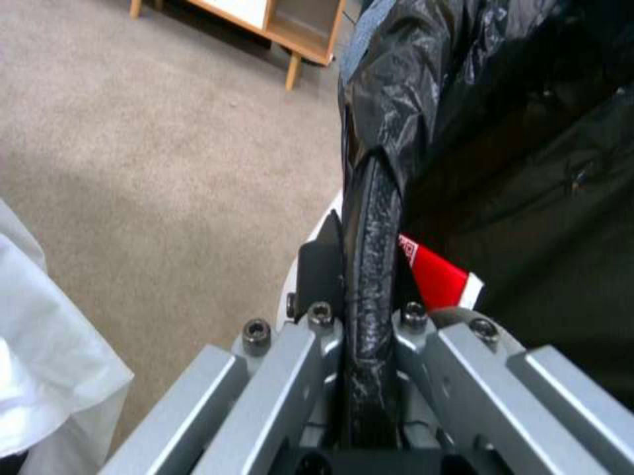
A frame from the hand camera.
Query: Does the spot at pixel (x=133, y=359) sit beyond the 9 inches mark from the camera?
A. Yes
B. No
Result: A
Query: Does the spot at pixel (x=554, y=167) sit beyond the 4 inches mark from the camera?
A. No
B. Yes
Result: B
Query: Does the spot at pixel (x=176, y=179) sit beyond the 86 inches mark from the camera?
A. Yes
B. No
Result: B
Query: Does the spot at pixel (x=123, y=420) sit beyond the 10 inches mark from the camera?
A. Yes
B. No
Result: A
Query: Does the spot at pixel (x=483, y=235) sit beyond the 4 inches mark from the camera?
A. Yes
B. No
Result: A
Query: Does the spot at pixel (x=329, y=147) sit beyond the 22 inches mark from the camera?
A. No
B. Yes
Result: B
